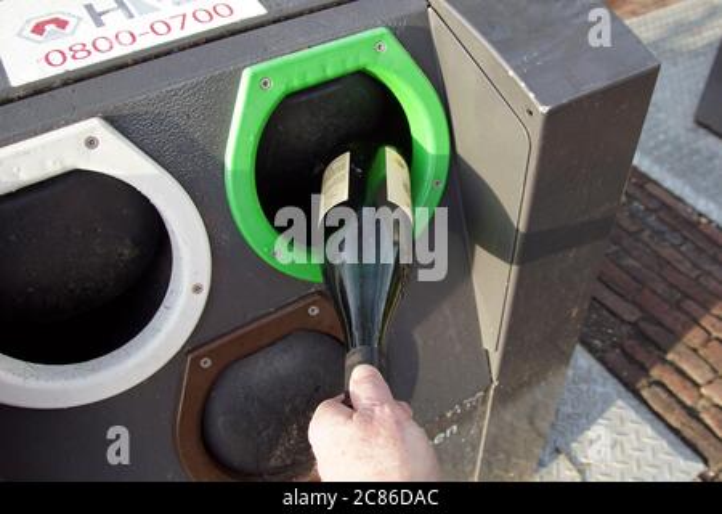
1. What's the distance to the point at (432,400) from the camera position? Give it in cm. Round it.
Around 125 centimeters
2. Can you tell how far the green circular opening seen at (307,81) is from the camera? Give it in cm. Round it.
Around 104 centimeters
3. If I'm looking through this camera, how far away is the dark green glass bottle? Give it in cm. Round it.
Around 108 centimeters
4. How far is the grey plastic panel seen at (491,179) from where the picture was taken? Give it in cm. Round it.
Around 111 centimeters
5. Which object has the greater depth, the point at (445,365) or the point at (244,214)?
The point at (445,365)
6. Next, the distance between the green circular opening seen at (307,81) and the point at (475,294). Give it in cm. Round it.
Around 31 centimeters
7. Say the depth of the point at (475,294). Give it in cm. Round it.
Around 122 centimeters
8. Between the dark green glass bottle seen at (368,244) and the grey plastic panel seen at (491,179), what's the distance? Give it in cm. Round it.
Around 14 centimeters
